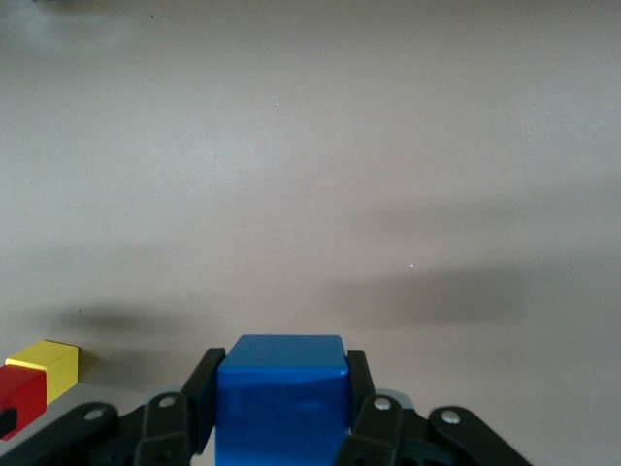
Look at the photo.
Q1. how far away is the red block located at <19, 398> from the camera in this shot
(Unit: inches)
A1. Maybe 15 in.

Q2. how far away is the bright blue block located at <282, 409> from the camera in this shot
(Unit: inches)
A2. Maybe 5 in.

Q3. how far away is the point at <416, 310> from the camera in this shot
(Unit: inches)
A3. Maybe 15 in.

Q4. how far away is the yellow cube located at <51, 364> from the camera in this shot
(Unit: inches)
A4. Maybe 16 in.

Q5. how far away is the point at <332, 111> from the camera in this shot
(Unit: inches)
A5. Maybe 14 in.

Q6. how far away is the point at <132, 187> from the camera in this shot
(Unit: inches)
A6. Maybe 16 in.

